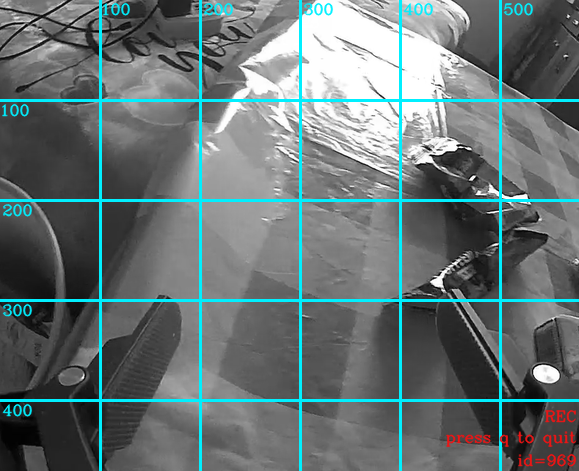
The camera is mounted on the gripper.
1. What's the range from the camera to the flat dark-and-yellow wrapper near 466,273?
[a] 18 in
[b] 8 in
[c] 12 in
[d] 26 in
b
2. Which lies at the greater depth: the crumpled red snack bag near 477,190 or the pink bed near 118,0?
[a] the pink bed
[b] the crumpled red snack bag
a
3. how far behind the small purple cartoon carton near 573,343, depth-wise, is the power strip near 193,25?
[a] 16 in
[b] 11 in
b
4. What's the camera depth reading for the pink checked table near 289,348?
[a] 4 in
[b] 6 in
b
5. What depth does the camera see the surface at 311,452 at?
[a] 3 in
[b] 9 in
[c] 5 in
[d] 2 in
c
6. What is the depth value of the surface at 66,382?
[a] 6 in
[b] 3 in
b
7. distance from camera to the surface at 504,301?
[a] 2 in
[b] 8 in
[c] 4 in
b
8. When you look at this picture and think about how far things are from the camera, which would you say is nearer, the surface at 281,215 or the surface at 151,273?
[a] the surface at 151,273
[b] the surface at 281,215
a
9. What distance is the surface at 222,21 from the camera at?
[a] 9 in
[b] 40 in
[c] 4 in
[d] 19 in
d
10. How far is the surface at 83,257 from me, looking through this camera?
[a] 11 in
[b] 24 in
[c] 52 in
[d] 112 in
a
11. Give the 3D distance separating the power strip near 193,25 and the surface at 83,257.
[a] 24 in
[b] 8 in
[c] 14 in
c
